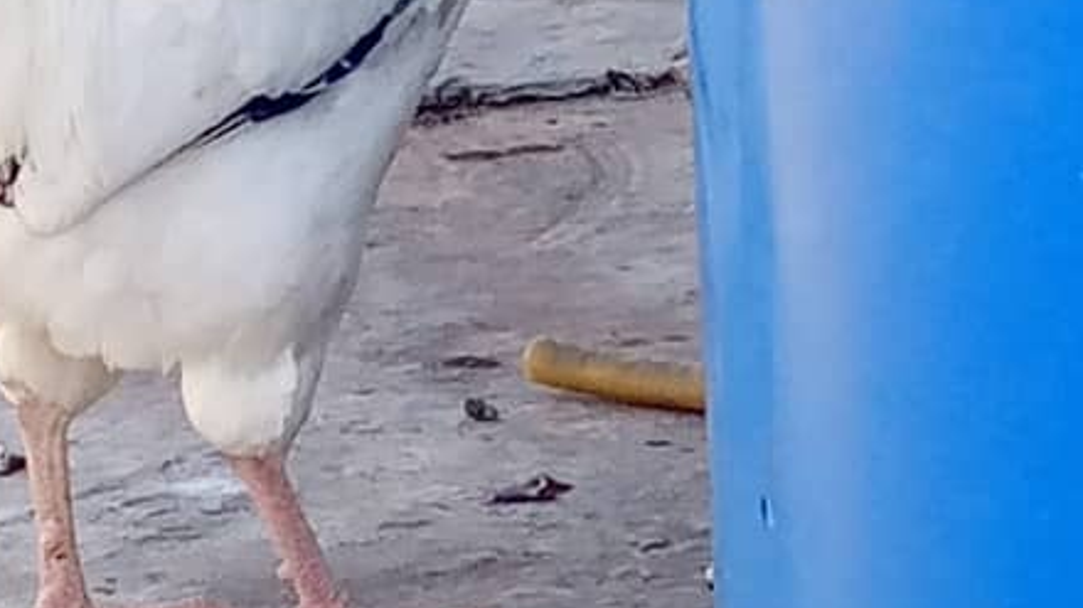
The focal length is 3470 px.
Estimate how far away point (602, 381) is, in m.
3.43
